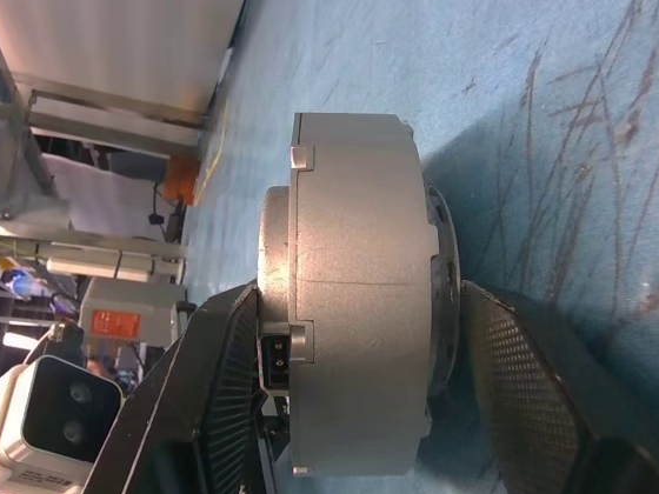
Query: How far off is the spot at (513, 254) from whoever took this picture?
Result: Approximately 10.9 cm.
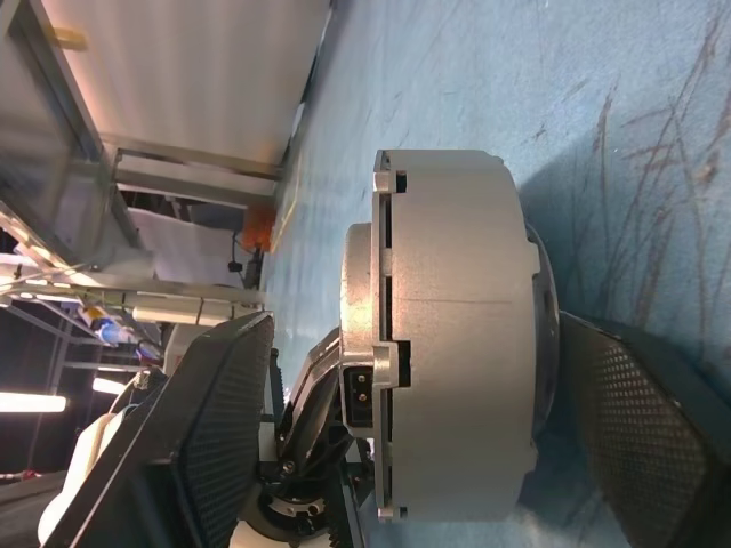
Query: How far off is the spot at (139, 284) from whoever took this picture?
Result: Approximately 102.9 cm.
